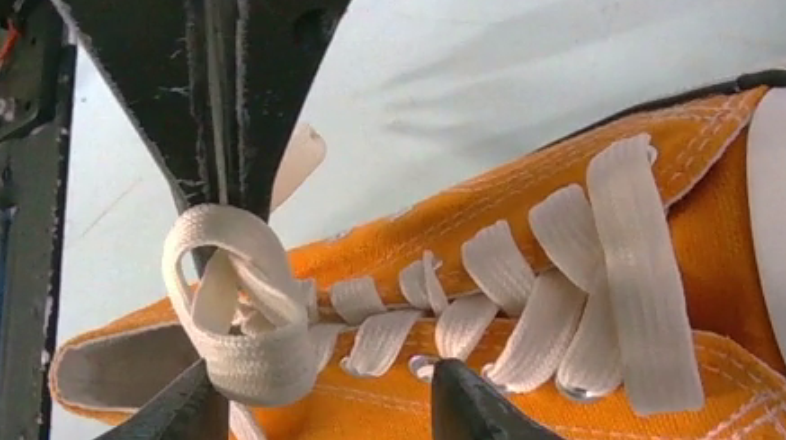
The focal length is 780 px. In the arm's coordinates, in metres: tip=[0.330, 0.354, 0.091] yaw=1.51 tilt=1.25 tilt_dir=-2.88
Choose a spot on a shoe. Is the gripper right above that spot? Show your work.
Shoe: at (754, 286)
Going straight down, the gripper lands at: (541, 400)
Offset right in the picture ≈ 0.067 m
Offset up in the picture ≈ 0.013 m
Picture right, in the arm's axes = (cos(yaw), sin(yaw)) = (cos(1.51), sin(1.51)) = (0.061, 0.998)
Picture up, in the arm's axes = (-sin(yaw), cos(yaw)) = (-0.998, 0.061)
Move = offset right * picture right + offset up * picture up = 0.067 * (0.061, 0.998) + 0.013 * (-0.998, 0.061) = (-0.009, 0.068) m
Target = tip + move = (0.330, 0.354) + (-0.009, 0.068) = (0.321, 0.422) m
Distance to move = sqrt((-0.009)^2 + 0.068^2) = 0.069 m
Lined up (within 0.02 m)? 0.069 >= 0.02, so no
